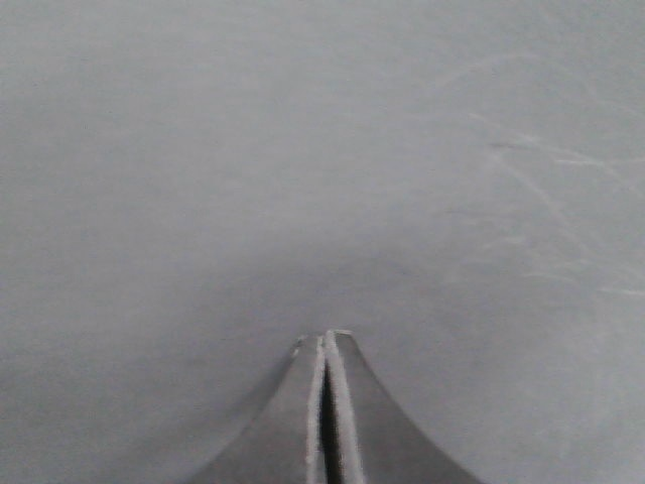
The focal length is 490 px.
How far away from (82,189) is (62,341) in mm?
31

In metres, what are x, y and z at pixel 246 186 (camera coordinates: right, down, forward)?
(-0.018, -0.010, 0.111)

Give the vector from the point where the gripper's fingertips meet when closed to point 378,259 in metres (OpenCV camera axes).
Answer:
(0.012, -0.025, 0.003)

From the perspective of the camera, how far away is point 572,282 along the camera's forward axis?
0.427ft

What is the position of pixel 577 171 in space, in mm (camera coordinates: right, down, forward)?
(68, -16, 135)

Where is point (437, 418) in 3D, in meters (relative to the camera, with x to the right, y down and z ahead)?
(0.026, 0.044, 0.118)

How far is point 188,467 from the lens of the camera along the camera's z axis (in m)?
0.103

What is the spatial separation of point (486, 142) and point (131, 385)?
0.338 feet

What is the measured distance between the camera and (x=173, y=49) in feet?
0.372

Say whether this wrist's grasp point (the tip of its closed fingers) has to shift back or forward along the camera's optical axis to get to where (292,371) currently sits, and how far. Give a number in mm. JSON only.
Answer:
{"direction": "back", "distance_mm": 24}

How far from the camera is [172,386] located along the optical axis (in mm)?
103

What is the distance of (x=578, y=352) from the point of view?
0.124m

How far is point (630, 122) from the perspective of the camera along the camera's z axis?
0.141 metres

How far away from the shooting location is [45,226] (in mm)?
100

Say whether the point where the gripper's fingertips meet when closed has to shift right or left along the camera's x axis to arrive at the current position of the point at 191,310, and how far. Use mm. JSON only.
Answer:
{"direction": "left", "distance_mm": 29}

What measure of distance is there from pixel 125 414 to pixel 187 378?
0.013 m

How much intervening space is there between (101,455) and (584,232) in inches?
5.01

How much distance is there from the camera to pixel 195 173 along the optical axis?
10.9 cm

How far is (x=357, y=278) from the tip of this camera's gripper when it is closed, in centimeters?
2.2

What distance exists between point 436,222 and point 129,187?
0.239ft

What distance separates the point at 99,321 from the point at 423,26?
0.106 meters

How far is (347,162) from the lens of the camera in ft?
0.391

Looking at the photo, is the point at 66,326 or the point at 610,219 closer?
the point at 66,326
